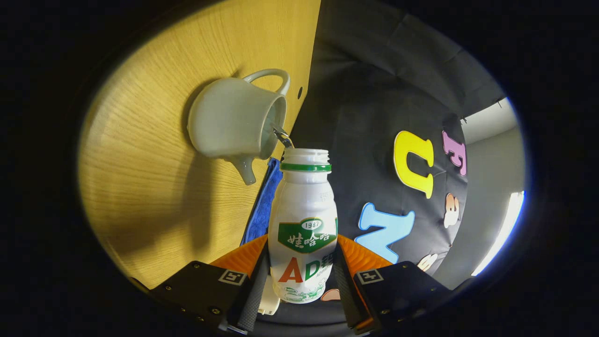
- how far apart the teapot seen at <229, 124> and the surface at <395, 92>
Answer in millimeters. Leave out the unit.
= 726
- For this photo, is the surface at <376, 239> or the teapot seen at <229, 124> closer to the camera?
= teapot seen at <229, 124>
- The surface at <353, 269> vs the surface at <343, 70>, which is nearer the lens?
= surface at <353, 269>
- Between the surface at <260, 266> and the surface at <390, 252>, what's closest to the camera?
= surface at <260, 266>
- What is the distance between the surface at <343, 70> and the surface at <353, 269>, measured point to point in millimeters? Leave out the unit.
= 697
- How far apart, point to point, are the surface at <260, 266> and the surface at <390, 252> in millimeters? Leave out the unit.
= 590
